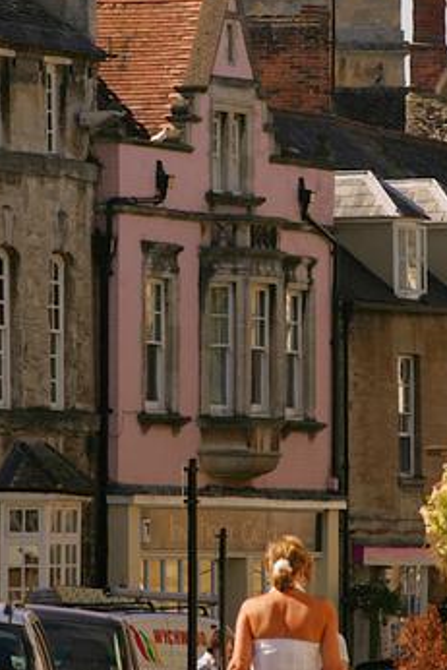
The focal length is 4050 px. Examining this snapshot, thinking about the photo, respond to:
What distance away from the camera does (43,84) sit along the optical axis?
62.8m

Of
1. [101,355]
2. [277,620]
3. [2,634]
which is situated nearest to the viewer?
[277,620]

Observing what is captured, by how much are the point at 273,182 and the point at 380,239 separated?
4.47 metres

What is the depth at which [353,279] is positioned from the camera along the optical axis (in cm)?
7184

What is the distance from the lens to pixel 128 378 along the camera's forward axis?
64.4m

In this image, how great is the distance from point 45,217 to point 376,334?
11.1 meters

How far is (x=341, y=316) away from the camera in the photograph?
7067cm

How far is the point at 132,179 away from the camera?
2552 inches

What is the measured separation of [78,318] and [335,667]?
44.9 meters

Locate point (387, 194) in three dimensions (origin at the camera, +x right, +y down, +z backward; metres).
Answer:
(3.01, -2.57, -74.17)

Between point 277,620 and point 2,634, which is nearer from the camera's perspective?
point 277,620

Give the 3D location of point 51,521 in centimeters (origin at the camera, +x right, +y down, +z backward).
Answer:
(-262, 284, -6172)

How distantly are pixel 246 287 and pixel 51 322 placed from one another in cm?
552

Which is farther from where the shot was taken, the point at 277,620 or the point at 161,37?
the point at 161,37

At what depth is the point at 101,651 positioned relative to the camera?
34397 mm

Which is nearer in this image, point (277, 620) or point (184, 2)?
point (277, 620)

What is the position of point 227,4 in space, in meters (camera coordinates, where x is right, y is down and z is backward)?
(0.06, -5.53, -67.78)

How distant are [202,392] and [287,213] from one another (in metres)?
4.26

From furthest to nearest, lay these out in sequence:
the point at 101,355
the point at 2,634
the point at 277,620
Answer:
1. the point at 101,355
2. the point at 2,634
3. the point at 277,620

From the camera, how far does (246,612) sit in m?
18.3

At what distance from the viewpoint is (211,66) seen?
66.8m

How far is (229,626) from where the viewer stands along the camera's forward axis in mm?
65243

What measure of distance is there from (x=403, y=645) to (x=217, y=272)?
4069 cm
